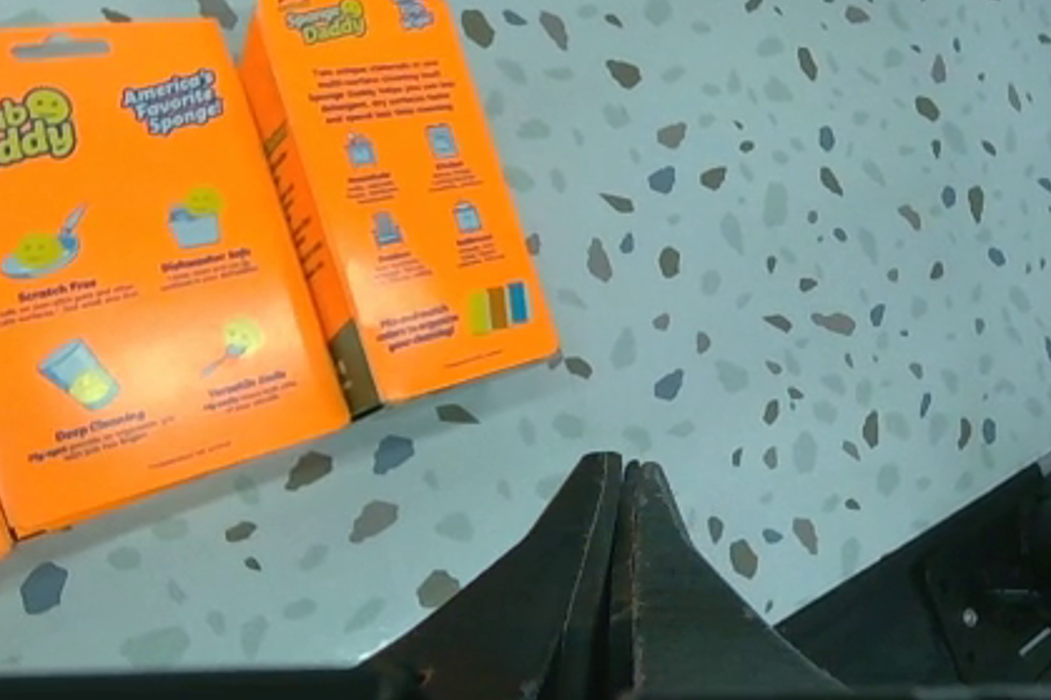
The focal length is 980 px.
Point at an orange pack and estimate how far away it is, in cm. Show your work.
Location: (84, 176)
Opposite edges: (35, 28), (180, 480)
Size in pixels = √((180 − 35)² + (480 − 28)²) = 475 px
Actual size ≈ 15.0 cm
Depth = focal length × actual size / size in pixels = 980 × 15.0 / 475 = 30.9 cm
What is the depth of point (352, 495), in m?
0.369
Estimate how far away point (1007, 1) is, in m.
0.691
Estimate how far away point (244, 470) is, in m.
0.350
